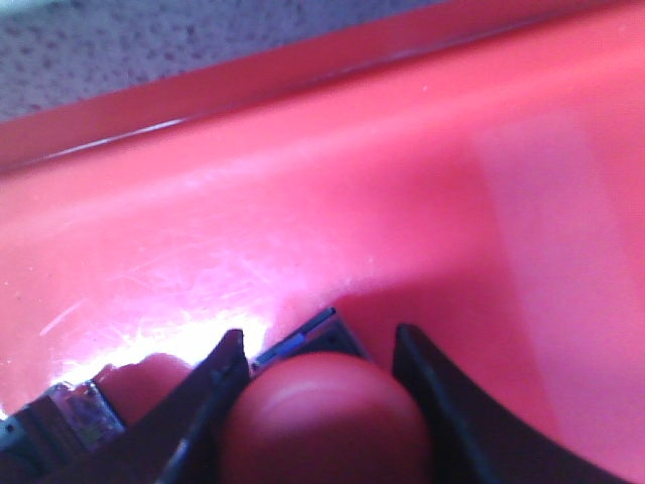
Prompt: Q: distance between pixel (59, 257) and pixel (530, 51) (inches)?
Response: 7.0in.

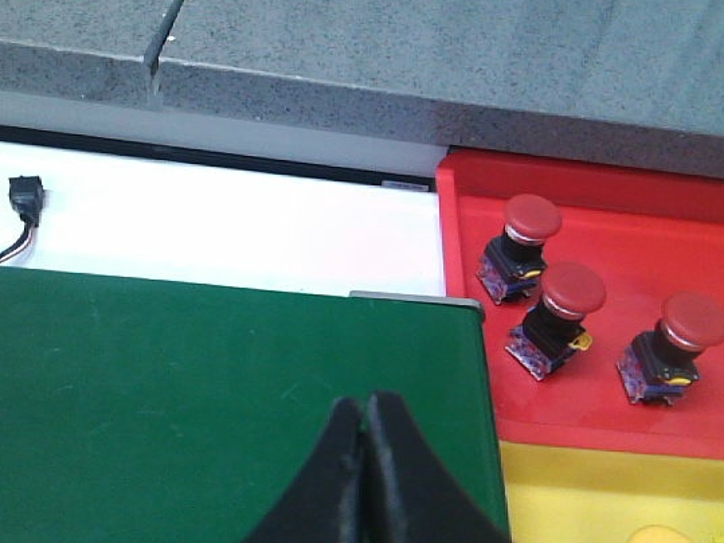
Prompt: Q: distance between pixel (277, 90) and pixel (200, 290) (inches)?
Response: 6.9in.

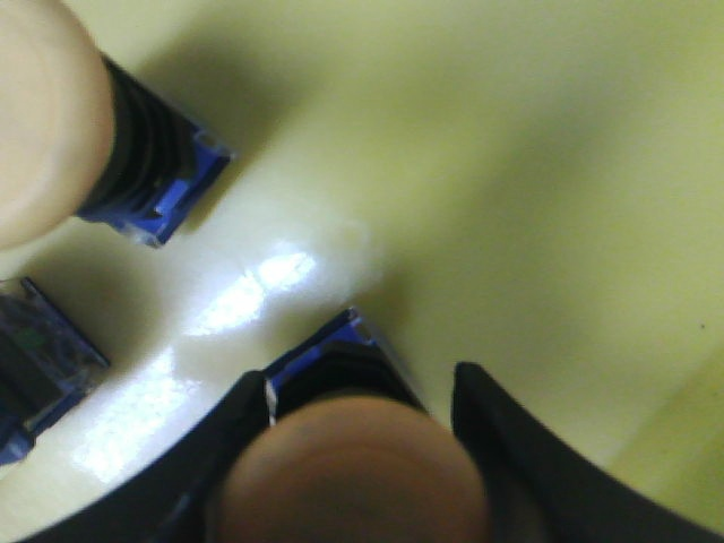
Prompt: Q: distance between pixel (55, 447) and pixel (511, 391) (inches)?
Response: 4.9in.

